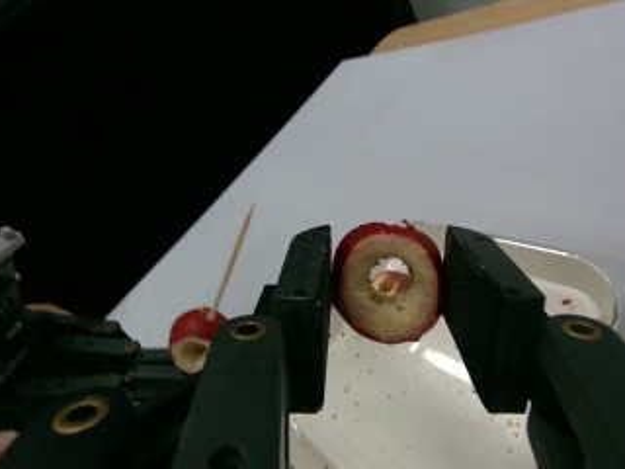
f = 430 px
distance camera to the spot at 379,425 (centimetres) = 20.4
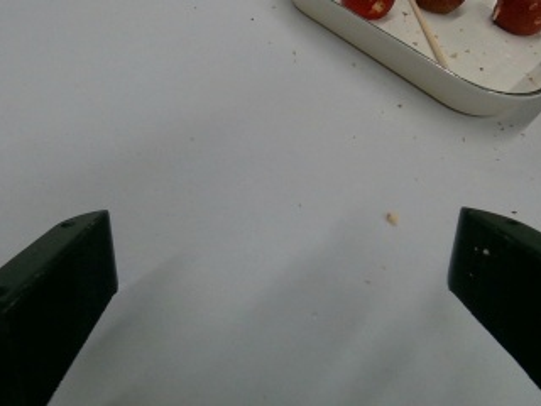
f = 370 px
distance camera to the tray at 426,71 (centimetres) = 17.1
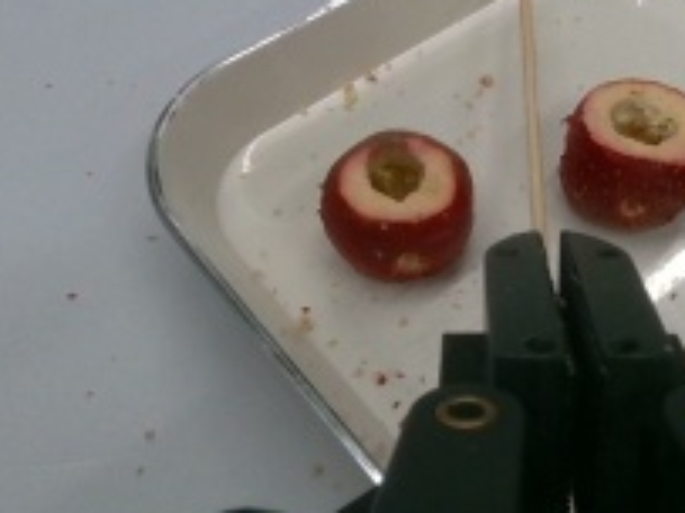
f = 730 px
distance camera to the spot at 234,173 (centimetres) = 16.3
